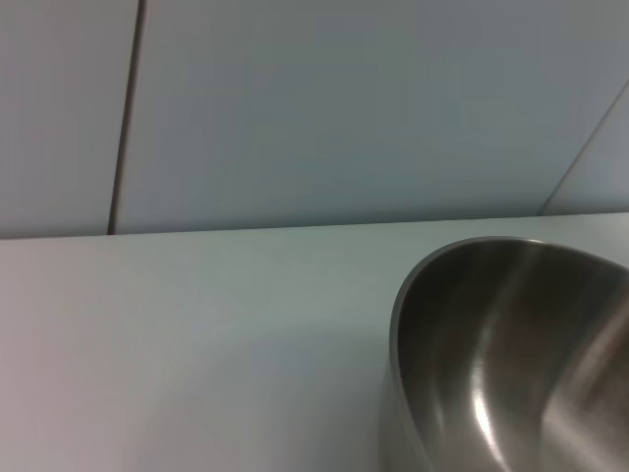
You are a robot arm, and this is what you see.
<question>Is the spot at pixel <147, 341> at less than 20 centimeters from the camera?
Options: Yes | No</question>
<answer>No</answer>
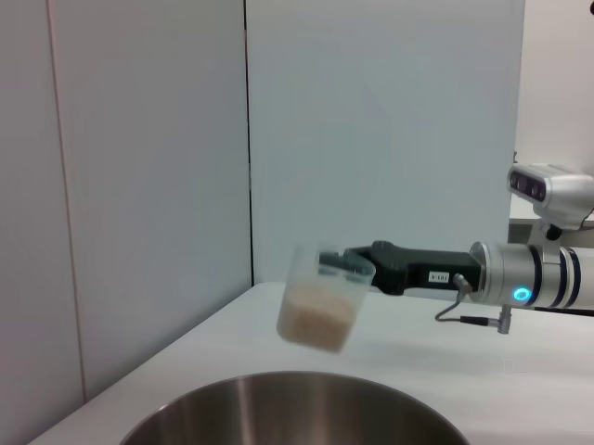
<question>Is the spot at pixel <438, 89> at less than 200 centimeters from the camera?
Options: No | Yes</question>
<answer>Yes</answer>
